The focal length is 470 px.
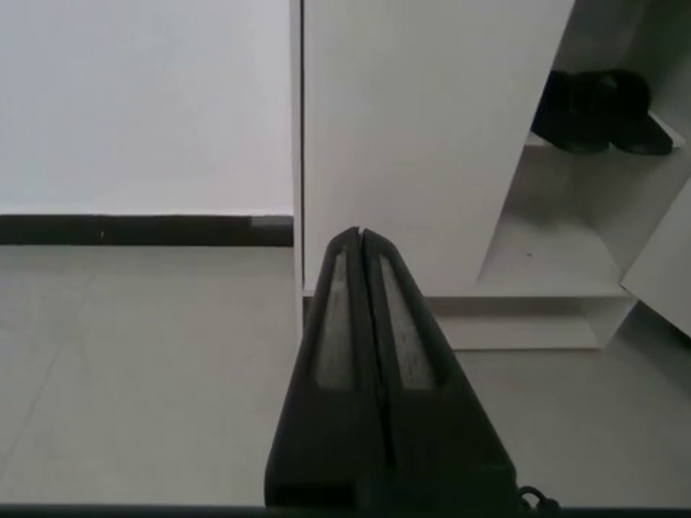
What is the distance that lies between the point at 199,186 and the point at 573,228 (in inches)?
23.78

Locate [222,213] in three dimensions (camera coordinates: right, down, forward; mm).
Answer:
(-217, -79, 821)

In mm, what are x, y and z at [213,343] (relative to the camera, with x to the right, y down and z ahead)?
(-201, 128, 706)

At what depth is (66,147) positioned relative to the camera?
722 millimetres

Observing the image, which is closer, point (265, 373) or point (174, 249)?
point (265, 373)

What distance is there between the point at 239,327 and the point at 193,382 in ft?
0.362

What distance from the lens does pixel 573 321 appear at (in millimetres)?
752

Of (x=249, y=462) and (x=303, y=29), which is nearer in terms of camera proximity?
(x=303, y=29)

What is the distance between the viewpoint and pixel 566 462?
2.050 ft

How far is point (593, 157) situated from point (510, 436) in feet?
1.437

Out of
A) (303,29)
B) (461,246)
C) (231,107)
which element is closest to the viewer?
(303,29)

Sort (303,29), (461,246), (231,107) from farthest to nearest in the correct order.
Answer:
(231,107)
(461,246)
(303,29)

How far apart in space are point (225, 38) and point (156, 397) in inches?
19.81

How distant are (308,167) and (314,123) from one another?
0.159ft

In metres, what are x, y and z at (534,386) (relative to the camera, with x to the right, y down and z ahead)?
(0.276, 0.187, 0.701)

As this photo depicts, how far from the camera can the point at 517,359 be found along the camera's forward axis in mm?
731

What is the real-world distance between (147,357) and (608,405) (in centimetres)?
67.2

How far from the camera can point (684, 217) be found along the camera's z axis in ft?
1.834

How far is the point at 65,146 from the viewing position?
72.0cm

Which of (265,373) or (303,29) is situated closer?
(303,29)

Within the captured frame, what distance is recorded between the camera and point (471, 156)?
49.2 centimetres

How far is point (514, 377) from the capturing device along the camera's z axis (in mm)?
707

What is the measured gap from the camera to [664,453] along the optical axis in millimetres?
645
